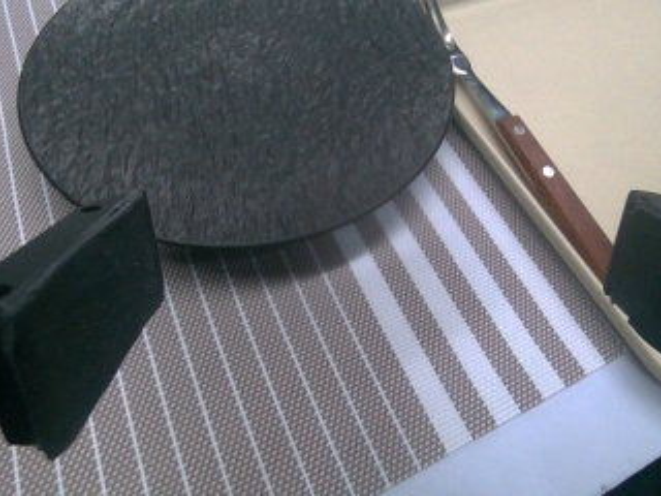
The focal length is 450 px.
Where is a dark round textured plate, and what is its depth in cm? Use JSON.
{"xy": [238, 110], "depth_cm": 22.8}
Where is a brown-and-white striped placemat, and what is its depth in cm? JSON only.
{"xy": [331, 350], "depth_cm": 18.3}
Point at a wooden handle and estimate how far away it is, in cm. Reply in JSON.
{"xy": [544, 180], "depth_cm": 21.5}
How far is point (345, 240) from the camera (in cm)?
20.7
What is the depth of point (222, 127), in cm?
22.2
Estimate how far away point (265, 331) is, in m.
0.18
